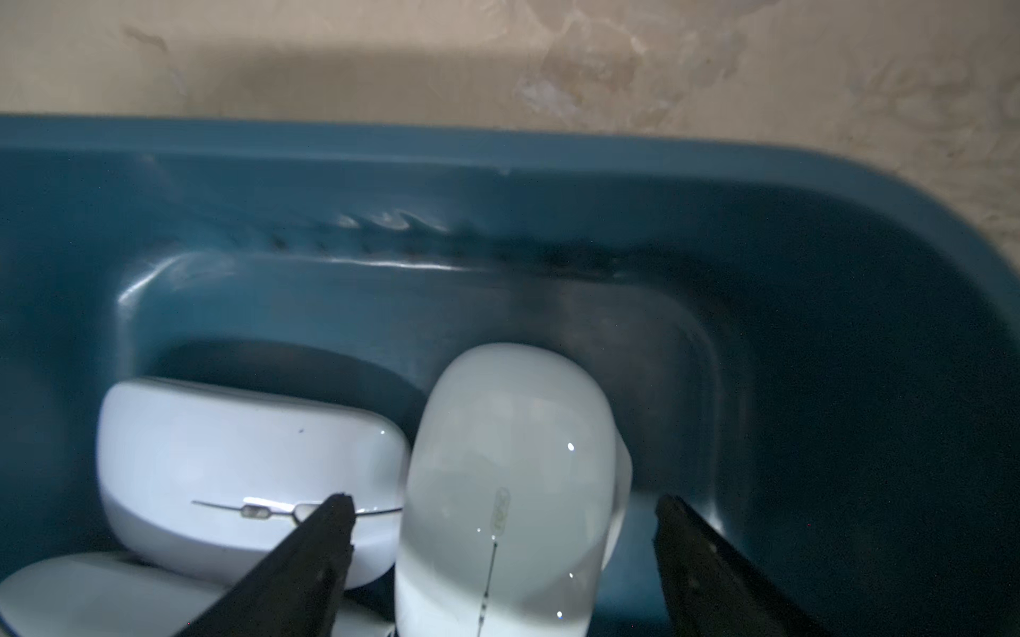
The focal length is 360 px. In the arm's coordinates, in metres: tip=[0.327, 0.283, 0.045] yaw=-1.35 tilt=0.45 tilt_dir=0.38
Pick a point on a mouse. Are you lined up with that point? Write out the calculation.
Mouse: at (221, 463)
Going straight down, the gripper lands at: (506, 519)
Error right in the picture ≈ -0.088 m
Error up in the picture ≈ 0.007 m
Picture right, in the arm's axes = (cos(yaw), sin(yaw)) = (cos(-1.35), sin(-1.35)) = (0.219, -0.976)
Picture up, in the arm's axes = (-sin(yaw), cos(yaw)) = (0.976, 0.219)
Move = error right * picture right + error up * picture up = -0.088 * (0.219, -0.976) + 0.007 * (0.976, 0.219) = (-0.012, 0.087) m
New position = tip + move = (0.327, 0.283) + (-0.012, 0.087) = (0.315, 0.370) m
Distance to move = sqrt((-0.012)^2 + 0.087^2) = 0.088 m
Lined up (within 0.02 m)? 0.088 >= 0.02, so no
